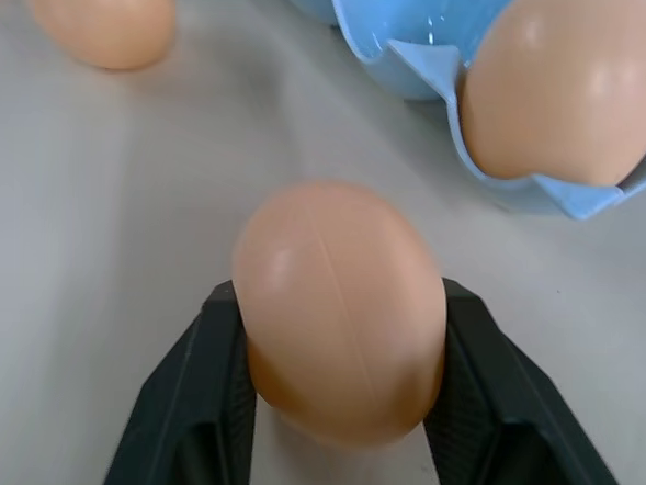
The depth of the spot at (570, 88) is 8.4 cm.
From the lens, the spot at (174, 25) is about 16.0 cm away.
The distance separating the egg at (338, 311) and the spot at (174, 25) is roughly 14.3 cm.
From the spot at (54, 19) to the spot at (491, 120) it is 13.7 cm.
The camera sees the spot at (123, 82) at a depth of 15.1 cm.
